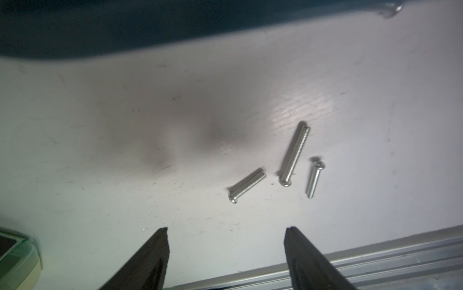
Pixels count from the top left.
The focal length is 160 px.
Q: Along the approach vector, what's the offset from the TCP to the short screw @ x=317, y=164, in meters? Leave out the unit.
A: 0.033
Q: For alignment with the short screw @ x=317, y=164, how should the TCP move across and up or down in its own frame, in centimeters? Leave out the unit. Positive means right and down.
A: [+6.2, -2.4]
